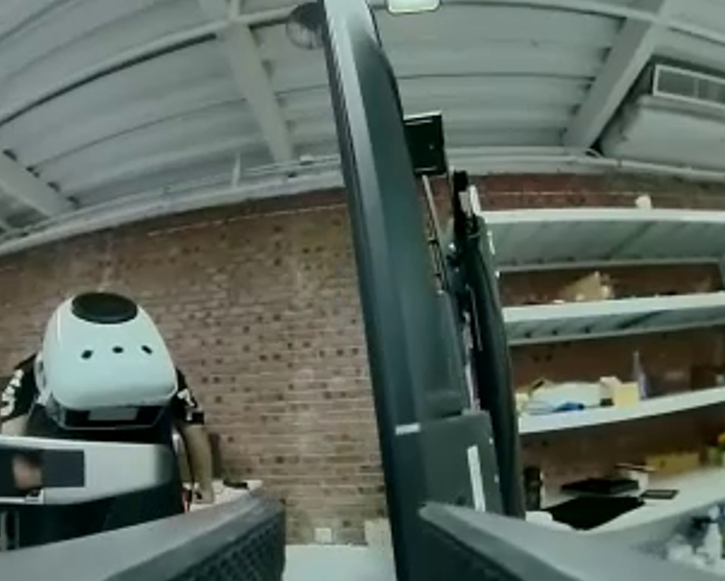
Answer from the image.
Depth of point column 332, row 265 from the viewer in m? -> 2.15 m
checking depth order, point column 546, row 325 or point column 80, row 226 nearer the camera? -> point column 546, row 325
If I'm looking through this camera, how far away is point column 661, row 342 in m? -> 1.83 m
Depth reading at point column 558, row 222 in m? -> 1.47 m
Report the depth value at point column 651, row 102. [m] -> 1.67 m
